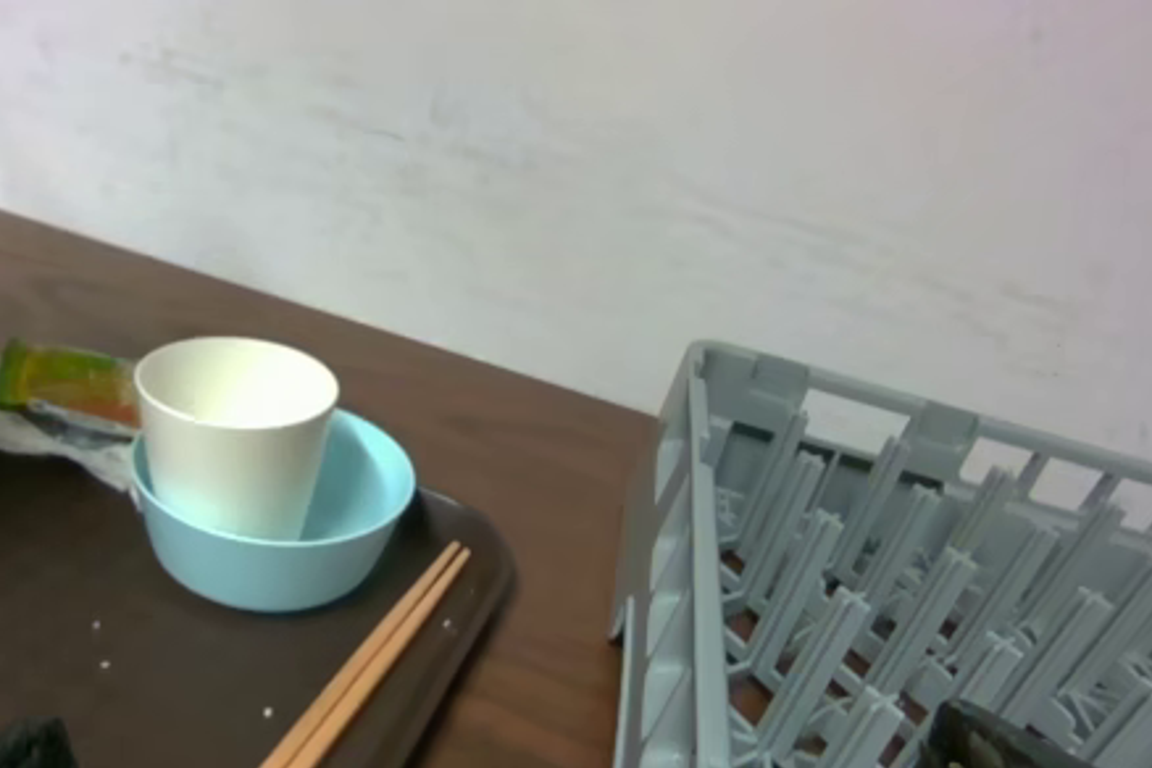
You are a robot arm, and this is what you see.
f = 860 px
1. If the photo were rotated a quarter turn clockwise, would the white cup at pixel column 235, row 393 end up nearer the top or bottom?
Top.
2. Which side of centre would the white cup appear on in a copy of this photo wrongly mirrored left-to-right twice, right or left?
Left.
